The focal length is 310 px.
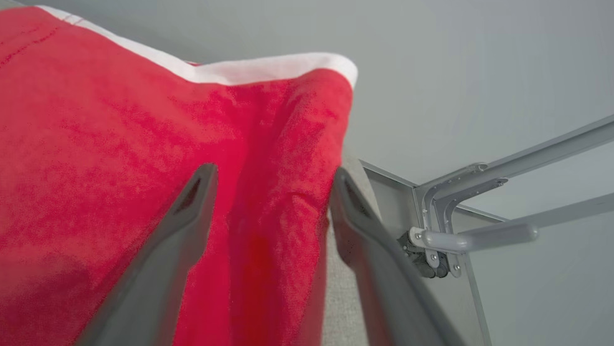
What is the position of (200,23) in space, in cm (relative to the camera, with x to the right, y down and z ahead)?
(-14.6, -20.6, 39.4)

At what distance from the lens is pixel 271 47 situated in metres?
0.434

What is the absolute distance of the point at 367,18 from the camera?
41.0 centimetres

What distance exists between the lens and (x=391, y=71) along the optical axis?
0.487 metres

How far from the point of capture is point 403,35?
17.06 inches

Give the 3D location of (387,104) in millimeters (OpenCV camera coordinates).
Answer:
(141, -122, 549)

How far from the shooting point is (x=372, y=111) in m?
0.564

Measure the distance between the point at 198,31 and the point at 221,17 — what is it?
4.3 cm

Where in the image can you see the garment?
(33, 154)

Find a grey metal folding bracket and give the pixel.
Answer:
(439, 235)

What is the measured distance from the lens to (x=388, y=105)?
1.801 feet

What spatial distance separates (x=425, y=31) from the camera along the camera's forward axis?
0.426 metres

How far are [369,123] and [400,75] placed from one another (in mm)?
123

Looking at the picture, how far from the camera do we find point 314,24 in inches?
16.16
